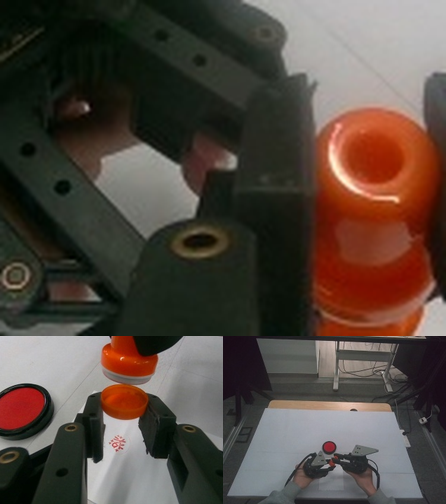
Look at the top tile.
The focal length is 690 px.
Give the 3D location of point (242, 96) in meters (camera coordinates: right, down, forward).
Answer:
(0.004, -0.016, 0.148)

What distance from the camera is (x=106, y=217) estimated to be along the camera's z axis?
5.23 inches

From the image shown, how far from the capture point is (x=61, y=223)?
5.17 inches

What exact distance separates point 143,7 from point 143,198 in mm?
136

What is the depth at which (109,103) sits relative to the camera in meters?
0.194

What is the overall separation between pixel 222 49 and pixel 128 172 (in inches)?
5.61

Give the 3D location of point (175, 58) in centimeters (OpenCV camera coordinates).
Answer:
(-1.0, -2.4, 14.9)

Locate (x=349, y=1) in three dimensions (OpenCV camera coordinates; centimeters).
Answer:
(6.5, -8.5, 34.3)

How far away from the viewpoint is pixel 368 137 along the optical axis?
0.082m

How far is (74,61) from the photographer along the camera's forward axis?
154 mm

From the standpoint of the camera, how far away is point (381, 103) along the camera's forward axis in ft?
0.923

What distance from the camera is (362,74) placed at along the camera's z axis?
0.979 feet

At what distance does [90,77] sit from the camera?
0.532ft

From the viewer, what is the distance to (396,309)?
93 mm
